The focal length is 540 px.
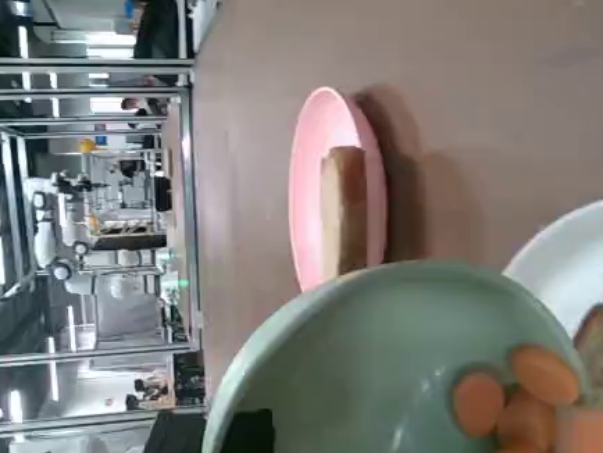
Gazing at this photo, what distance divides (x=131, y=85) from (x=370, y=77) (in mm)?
2198

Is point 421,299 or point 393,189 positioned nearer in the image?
point 421,299

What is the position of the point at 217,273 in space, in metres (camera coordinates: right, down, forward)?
(-0.222, 0.123, 1.397)

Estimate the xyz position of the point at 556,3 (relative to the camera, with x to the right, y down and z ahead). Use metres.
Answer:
(0.105, -0.092, 0.241)

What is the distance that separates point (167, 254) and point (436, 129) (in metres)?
4.274

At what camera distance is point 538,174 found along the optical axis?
25.2 centimetres

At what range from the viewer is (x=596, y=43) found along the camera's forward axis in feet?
0.726

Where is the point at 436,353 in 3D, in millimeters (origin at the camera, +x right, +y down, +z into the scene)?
(43, 41, 173)

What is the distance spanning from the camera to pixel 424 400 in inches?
7.02

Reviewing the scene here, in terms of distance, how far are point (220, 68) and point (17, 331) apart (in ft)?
17.808

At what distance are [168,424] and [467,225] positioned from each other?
0.219m

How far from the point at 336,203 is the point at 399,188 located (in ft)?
0.193

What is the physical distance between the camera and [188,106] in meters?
2.352

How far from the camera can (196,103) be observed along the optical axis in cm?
171.6

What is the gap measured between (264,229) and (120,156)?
5.351m

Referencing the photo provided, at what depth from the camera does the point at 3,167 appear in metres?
4.819

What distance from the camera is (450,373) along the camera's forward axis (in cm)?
17.5

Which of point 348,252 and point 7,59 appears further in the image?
point 7,59

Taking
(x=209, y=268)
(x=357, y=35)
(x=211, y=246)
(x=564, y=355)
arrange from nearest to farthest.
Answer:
(x=564, y=355)
(x=357, y=35)
(x=211, y=246)
(x=209, y=268)

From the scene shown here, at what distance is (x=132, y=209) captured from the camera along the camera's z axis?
231.98 inches

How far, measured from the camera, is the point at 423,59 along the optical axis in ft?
1.138

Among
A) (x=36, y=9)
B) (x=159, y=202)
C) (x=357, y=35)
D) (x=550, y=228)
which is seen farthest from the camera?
(x=36, y=9)

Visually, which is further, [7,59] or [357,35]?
[7,59]
